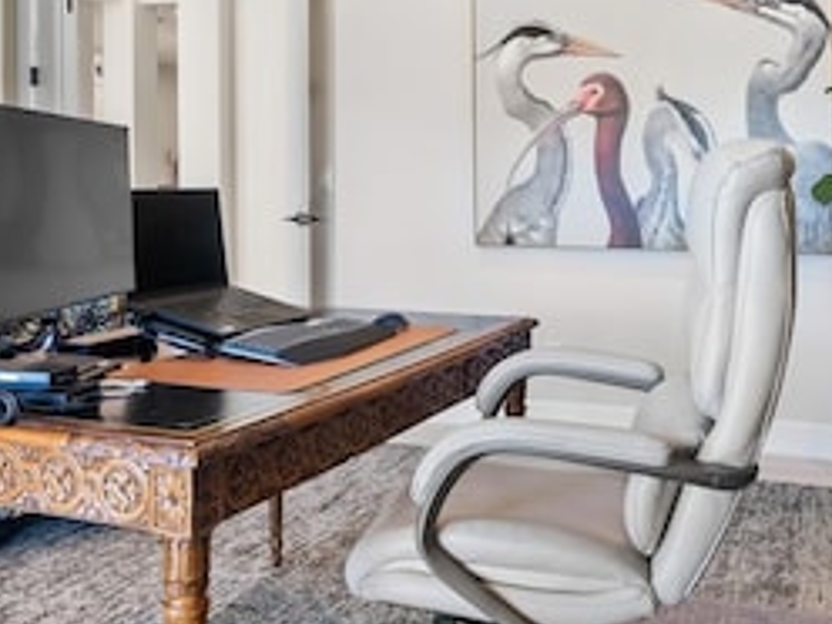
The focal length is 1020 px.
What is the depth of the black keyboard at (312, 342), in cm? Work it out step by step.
Endpoints: (216, 355), (407, 326)
Actual size ≈ 37.6 cm
Apparent size = sqrt((407 - 216)^2 + (355 - 326)^2) = 193 px
Distance from the camera = focal length * actual size / apparent size = 1020 * 37.6 / 193 = 198.7 cm
